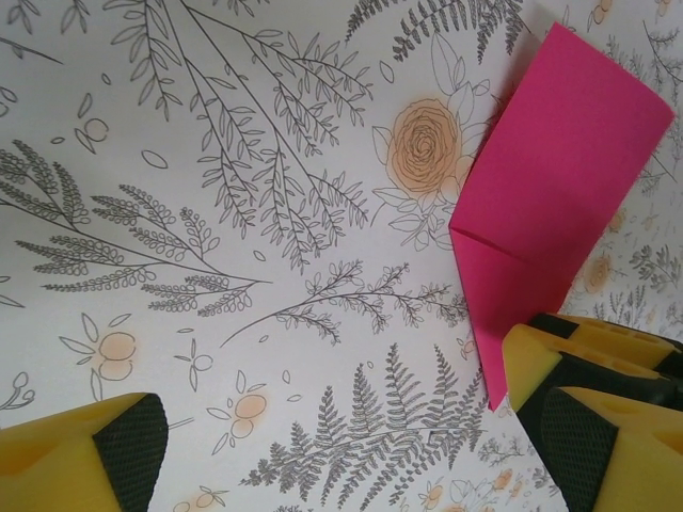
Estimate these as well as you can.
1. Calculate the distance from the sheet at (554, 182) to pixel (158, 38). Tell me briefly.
I'd say 18.6 cm.
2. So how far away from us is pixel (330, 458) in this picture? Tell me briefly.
Roughly 19.9 cm from the viewpoint.
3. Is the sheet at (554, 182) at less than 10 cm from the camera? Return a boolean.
false
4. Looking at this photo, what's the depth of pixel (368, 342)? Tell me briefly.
About 19.2 cm.
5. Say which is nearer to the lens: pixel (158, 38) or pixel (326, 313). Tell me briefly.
Pixel (158, 38) is in front.
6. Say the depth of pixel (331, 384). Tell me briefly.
It's about 18.7 cm away.
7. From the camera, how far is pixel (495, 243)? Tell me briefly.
That's 21.2 cm.
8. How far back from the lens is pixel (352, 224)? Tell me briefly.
Looks like 16.9 cm.
